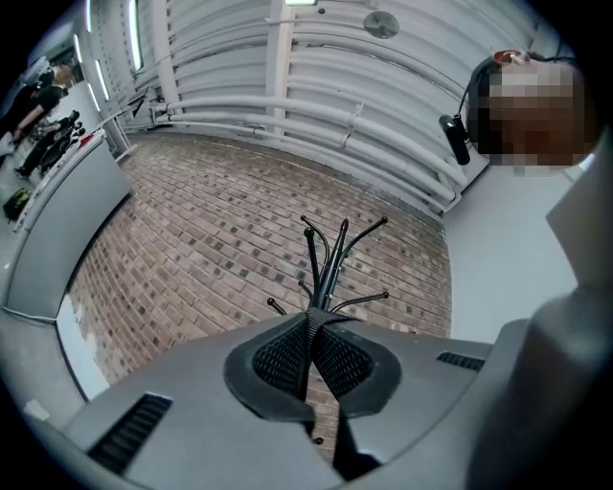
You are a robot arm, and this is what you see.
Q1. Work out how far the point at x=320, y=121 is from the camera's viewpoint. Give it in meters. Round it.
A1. approx. 1.11 meters

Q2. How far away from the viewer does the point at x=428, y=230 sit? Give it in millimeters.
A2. approx. 1011 millimeters

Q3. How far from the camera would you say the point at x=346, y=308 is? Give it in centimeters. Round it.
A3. approx. 64 centimeters

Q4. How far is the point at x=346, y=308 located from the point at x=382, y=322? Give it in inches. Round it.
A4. approx. 8 inches

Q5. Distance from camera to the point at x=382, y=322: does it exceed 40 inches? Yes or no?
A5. no

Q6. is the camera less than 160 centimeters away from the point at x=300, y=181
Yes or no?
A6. yes

